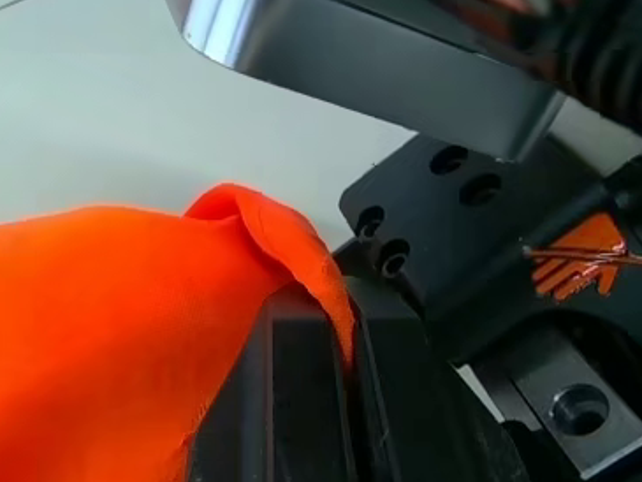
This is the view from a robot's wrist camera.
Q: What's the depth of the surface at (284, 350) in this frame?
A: Approximately 0.073 meters.
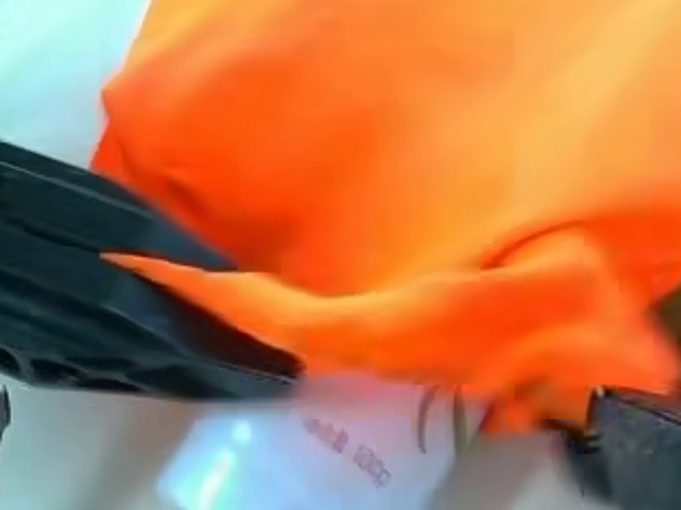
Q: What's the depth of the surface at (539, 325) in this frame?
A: Approximately 0.119 meters.
